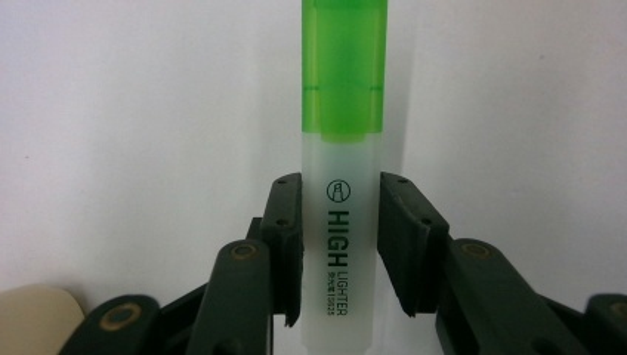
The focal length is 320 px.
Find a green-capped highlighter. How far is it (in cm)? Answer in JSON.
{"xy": [342, 22], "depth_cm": 7.6}
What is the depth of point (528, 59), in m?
0.134
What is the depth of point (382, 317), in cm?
14.0
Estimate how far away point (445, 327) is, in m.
0.069
